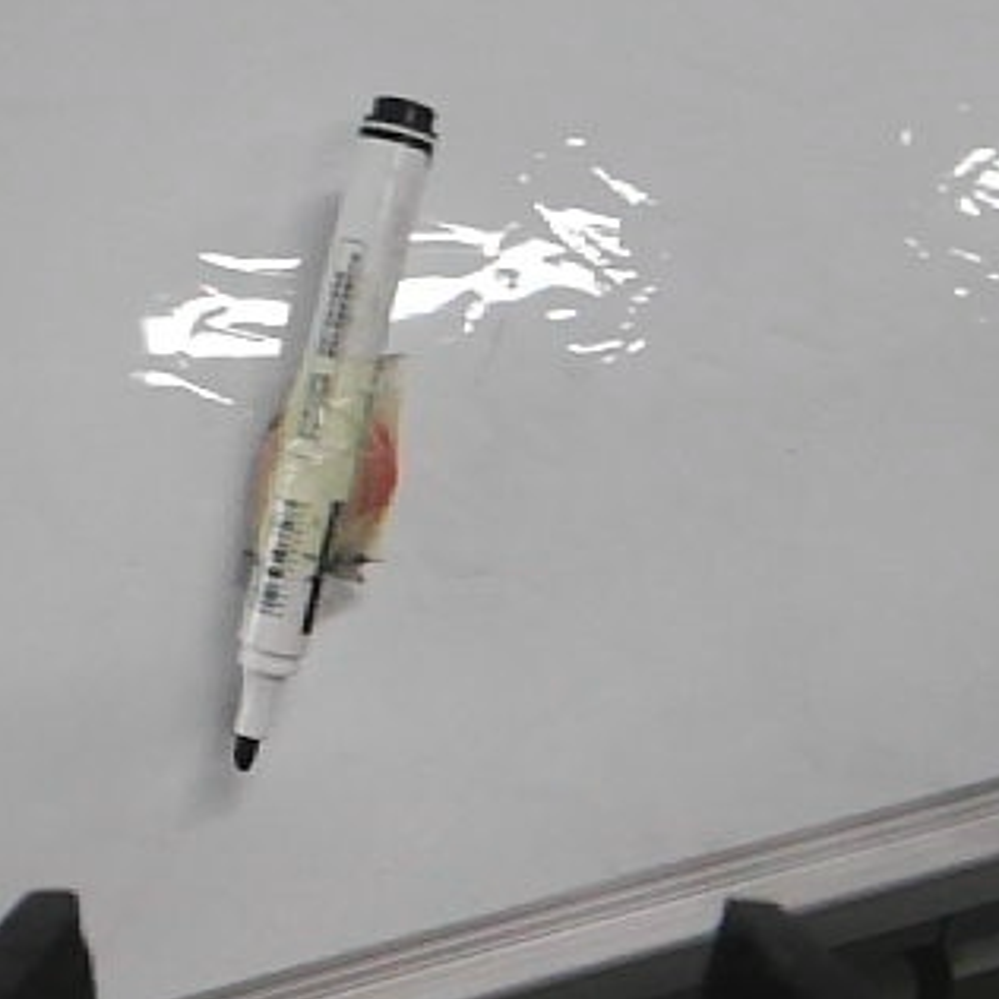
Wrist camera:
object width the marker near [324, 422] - 0.017 m
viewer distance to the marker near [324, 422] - 0.310 m
